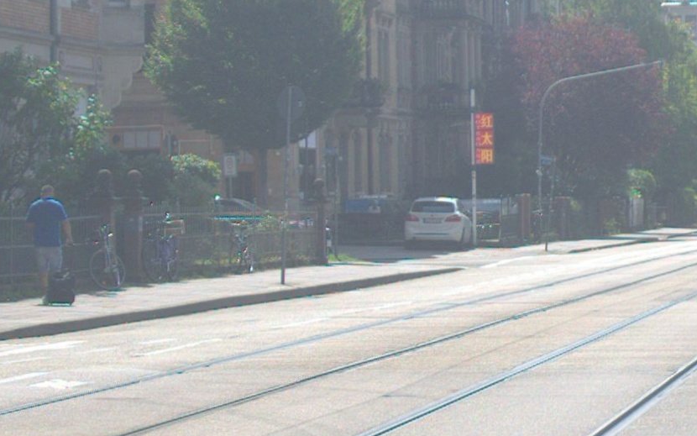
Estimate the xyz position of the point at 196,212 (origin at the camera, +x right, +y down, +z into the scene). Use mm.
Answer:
(-2680, -106, 51200)

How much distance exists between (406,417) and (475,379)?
149 inches

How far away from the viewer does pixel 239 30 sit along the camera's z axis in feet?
234

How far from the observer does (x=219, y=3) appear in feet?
236

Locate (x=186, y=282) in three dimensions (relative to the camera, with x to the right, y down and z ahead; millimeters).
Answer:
(-2673, 1068, 47765)

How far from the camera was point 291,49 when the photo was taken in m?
71.2

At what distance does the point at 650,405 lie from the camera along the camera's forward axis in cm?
2048

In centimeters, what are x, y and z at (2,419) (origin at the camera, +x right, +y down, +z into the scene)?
(-241, 140, 2021)

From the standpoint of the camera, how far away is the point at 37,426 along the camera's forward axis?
19.6m

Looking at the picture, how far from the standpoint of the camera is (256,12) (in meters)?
71.8

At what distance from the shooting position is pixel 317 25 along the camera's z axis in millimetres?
71431

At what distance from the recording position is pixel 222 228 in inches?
2080

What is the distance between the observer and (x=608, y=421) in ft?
62.6

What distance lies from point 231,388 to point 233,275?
28.6 m

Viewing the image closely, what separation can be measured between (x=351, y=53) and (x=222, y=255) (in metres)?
19.6
